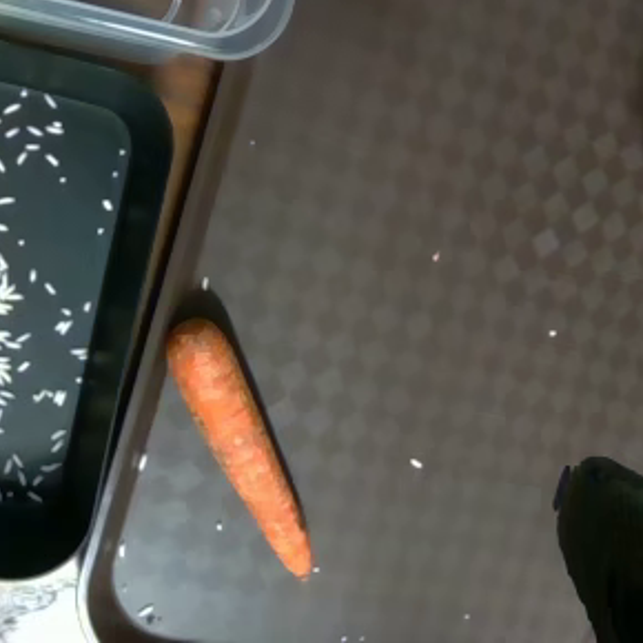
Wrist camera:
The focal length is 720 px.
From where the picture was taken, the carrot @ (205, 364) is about 286 millimeters away.
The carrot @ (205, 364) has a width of 23 millimeters.
